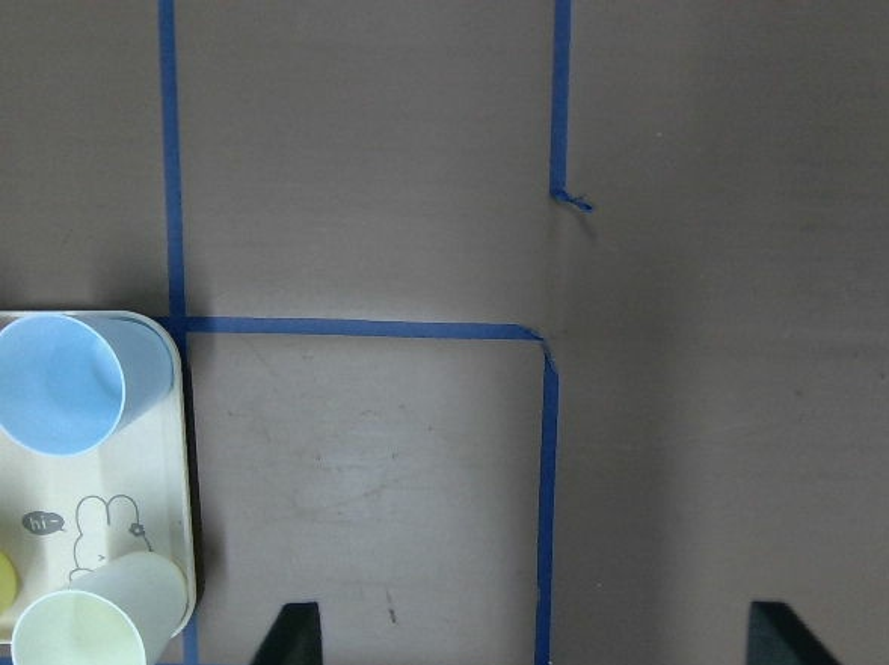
> How far do the fingertips need to slide left or right to match up with the cup seen at column 82, row 376 in meters?
0.270 meters to the left.
> Do the fingers need to come up or go down in the wrist cam's view to aim at the cup seen at column 82, row 376?
Up.
